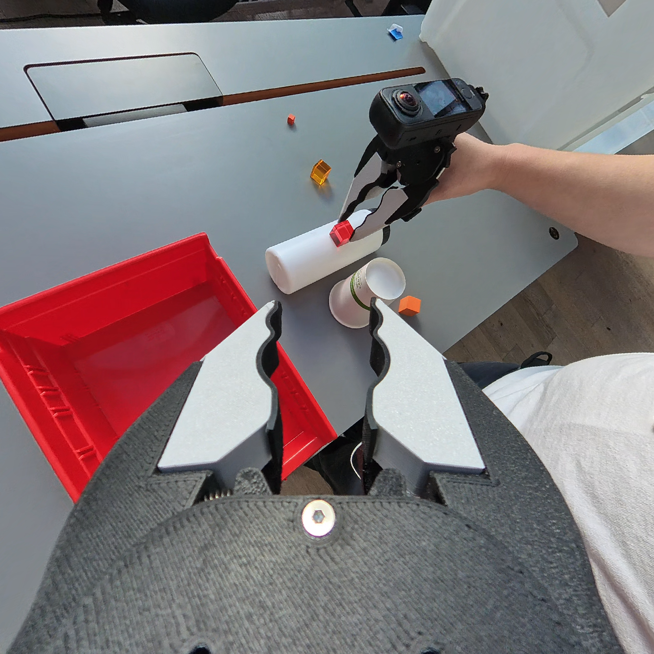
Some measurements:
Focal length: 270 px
In camera coordinates, point (307, 465) has a depth of 101.4 cm.
The distance between the lens and point (633, 65) is 46.9 cm.
Comparing point (208, 428) with point (441, 85), the object at greater depth is point (441, 85).
When point (457, 309) and point (296, 384) are compared by distance to the camera, the closer is point (296, 384).
In camera coordinates, point (648, 628) has a depth of 16.0 cm.
